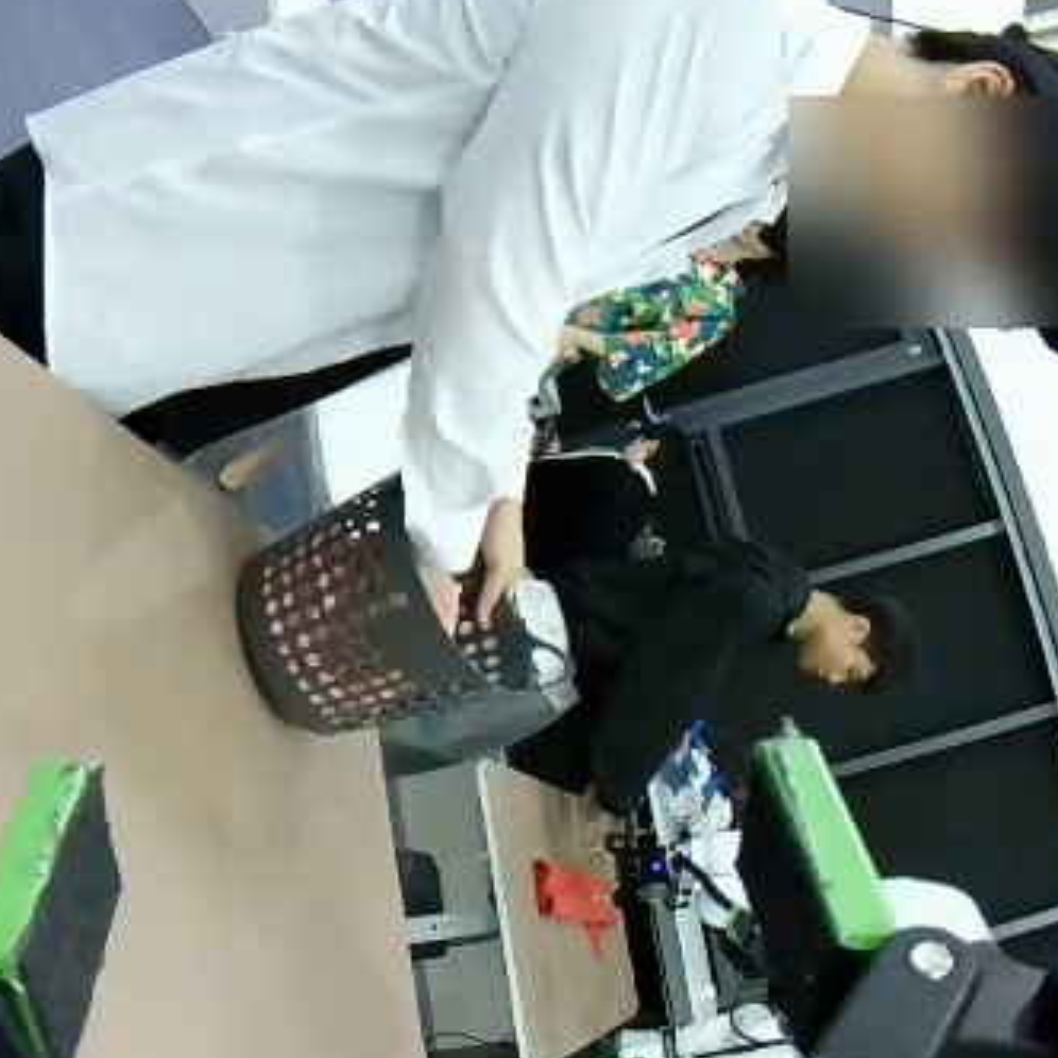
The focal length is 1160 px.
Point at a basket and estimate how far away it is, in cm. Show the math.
Location: (348, 648)
Edge pixels: (315, 523), (423, 711)
Size in pixels = √((423 - 315)² + (711 - 523)²) = 217 px
Actual size ≈ 19.5 cm
Distance from the camera = focal length × actual size / size in pixels = 1160 × 19.5 / 217 = 104.2 cm
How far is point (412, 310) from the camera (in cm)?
91.6
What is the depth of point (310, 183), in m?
0.849
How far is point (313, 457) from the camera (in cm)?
142.8
